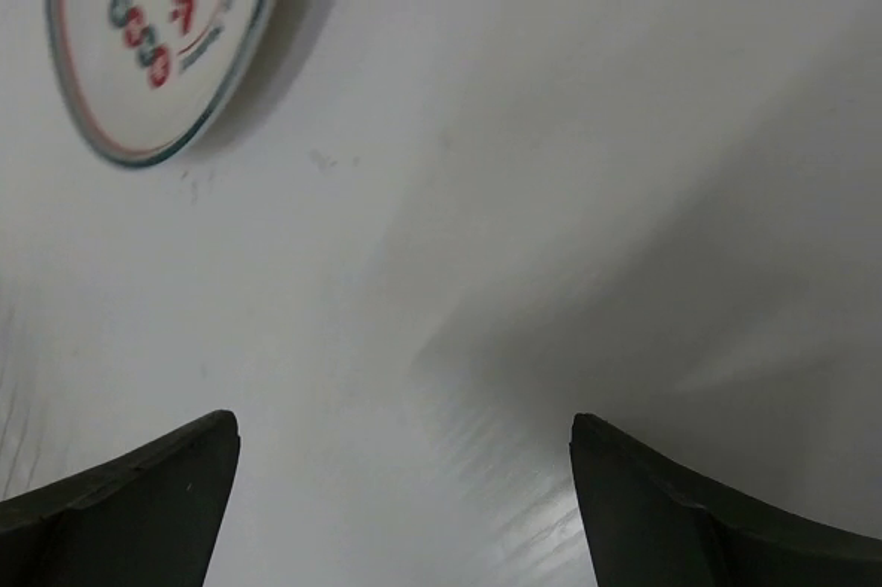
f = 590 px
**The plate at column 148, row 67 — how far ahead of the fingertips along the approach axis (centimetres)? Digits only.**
19

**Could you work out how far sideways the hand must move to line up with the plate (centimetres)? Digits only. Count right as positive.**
-12

